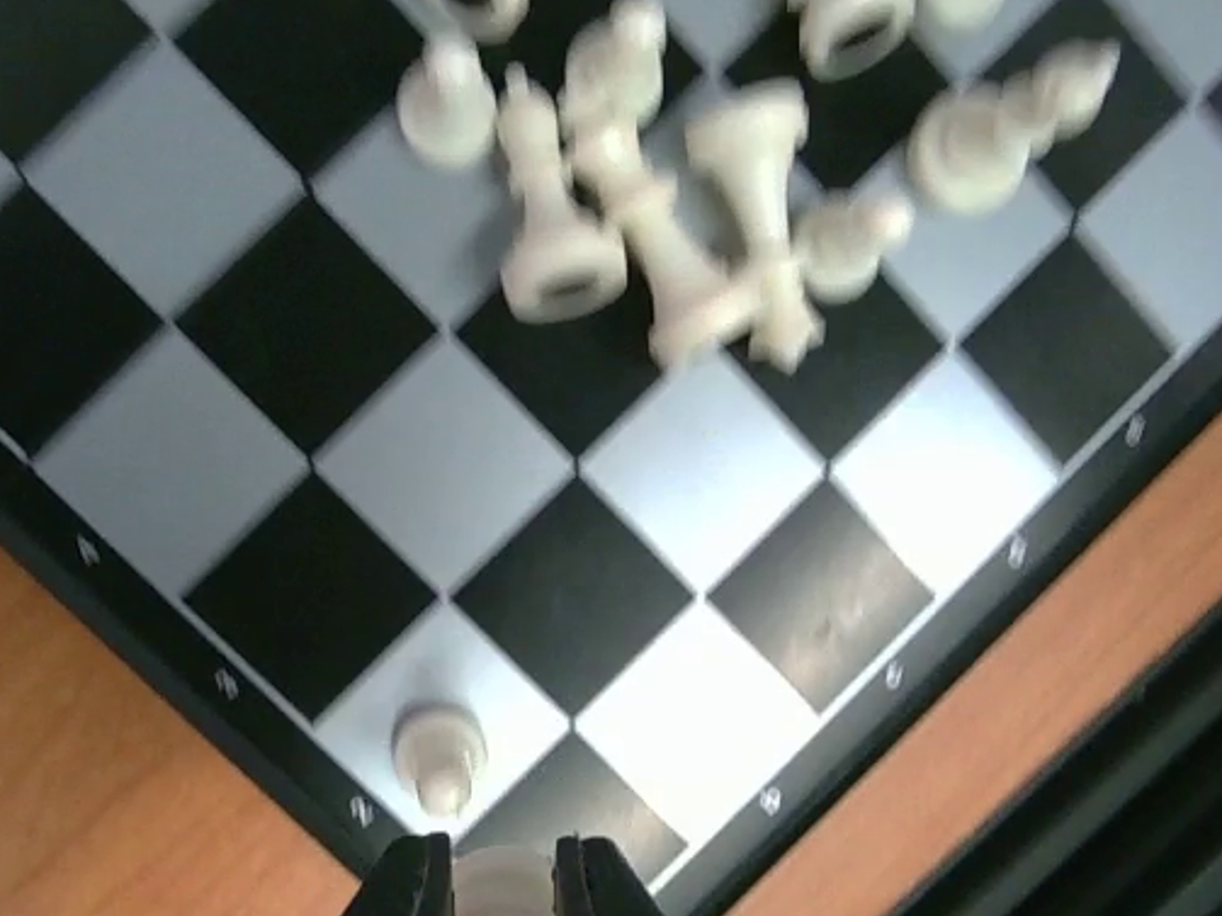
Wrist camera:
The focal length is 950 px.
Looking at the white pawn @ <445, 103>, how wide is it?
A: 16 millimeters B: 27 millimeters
A
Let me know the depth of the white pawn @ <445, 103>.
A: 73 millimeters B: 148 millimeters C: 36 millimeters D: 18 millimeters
B
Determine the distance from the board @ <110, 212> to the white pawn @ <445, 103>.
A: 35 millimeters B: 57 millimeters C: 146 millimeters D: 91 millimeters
B
